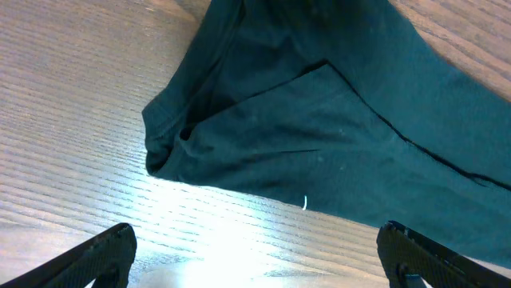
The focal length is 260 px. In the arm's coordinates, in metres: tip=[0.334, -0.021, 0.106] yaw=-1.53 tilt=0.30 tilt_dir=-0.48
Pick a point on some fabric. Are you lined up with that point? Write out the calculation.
Fabric: at (313, 106)
Where the gripper would land: (234, 158)
Gap right in the image ~ 0.063 m
Gap up in the image ~ 0.040 m
Image right, in the arm's axes = (cos(yaw), sin(yaw)) = (cos(-1.53), sin(-1.53)) = (0.041, -0.999)
Image up, in the arm's axes = (-sin(yaw), cos(yaw)) = (0.999, 0.041)
Move = gap right * image right + gap up * image up = 0.063 * (0.041, -0.999) + 0.040 * (0.999, 0.041) = (0.043, -0.061) m
Goal = tip + move = (0.334, -0.021) + (0.043, -0.061) = (0.377, -0.082) m
Length of the move = sqrt(0.043**2 + (-0.061)**2) = 0.075 m
Lined up (within 0.02 m)? 0.075 >= 0.02, so no
